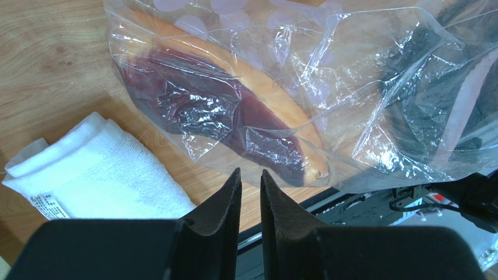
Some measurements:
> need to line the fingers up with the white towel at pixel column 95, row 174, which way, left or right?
left
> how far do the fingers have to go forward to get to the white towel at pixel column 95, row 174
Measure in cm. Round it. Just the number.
2
